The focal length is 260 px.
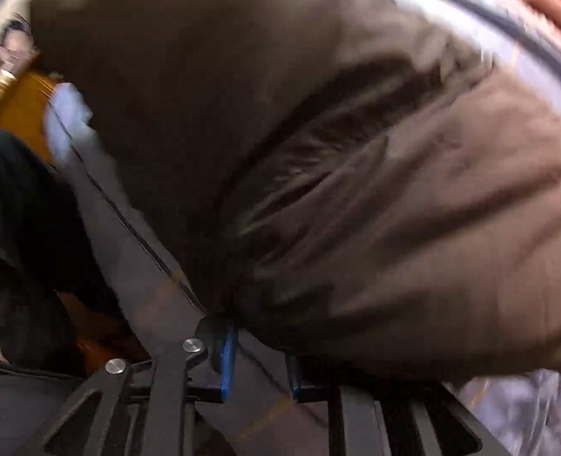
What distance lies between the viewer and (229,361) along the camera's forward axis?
76 millimetres

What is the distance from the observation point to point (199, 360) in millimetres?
71

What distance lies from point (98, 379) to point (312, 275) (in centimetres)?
6.9

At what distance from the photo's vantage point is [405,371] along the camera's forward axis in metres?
0.05

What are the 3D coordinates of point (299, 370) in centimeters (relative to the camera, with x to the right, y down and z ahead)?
(0.6, 4.3, 7.1)

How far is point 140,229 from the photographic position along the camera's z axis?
266 mm

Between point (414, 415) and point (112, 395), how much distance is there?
0.256ft

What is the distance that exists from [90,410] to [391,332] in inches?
3.19

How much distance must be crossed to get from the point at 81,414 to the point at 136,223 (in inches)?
10.26

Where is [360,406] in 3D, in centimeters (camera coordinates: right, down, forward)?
(2.1, 4.4, 5.2)

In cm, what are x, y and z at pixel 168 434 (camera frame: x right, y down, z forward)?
(-2.4, 4.6, 4.1)

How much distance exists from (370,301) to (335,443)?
1.46 inches

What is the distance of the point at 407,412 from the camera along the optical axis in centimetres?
4.9

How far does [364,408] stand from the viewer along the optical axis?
2.03 inches

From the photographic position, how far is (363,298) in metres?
0.06

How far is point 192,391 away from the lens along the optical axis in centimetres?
6.1

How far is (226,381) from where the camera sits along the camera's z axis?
2.59 inches

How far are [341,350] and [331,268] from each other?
2.4cm
